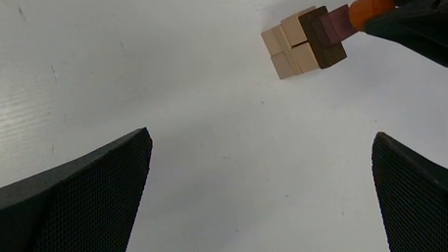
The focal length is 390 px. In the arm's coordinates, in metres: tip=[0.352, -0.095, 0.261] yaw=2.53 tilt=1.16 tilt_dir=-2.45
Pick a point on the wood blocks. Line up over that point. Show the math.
Wood blocks: at (300, 44)
Where the gripper would land: (130, 155)
Offset right in the picture ≈ 0.152 m
Offset up in the picture ≈ 0.120 m
Picture right, in the arm's axes = (cos(yaw), sin(yaw)) = (cos(2.53), sin(2.53)) = (-0.819, 0.574)
Picture up, in the arm's axes = (-sin(yaw), cos(yaw)) = (-0.574, -0.819)
Move = offset right · picture right + offset up · picture up = 0.152 · (-0.819, 0.574) + 0.120 · (-0.574, -0.819) = (-0.193, -0.011) m
New position = tip + move = (0.352, -0.095) + (-0.193, -0.011) = (0.159, -0.106) m
Distance to move = √((-0.193)² + (-0.011)²) = 0.193 m
Lined up before moving (within 0.02 m)? 0.193 ≥ 0.02, so no
